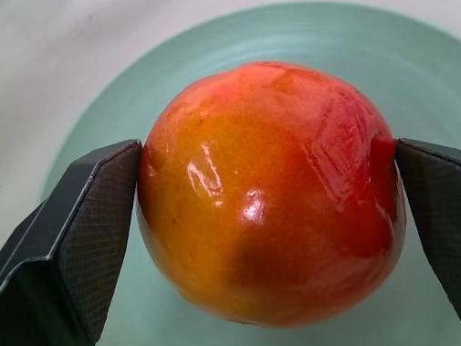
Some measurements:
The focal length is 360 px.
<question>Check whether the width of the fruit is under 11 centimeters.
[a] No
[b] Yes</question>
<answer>[b] Yes</answer>
